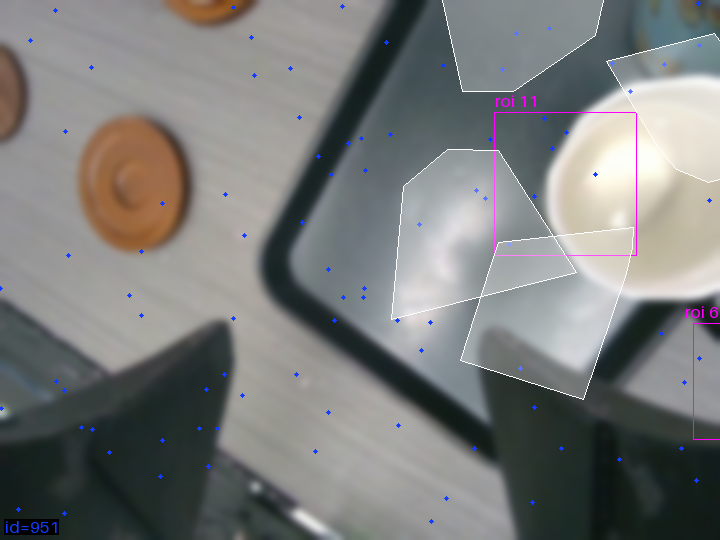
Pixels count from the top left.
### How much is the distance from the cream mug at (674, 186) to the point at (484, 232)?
~0.108 meters.

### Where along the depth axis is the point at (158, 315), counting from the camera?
~0.417 meters.

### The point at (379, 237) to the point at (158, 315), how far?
~0.211 meters.

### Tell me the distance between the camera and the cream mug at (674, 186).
~0.265 meters.

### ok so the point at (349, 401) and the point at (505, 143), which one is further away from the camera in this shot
The point at (349, 401).

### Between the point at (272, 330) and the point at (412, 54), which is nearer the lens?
The point at (412, 54).

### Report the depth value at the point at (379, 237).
~0.340 meters.

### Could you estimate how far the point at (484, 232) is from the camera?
~0.315 meters.

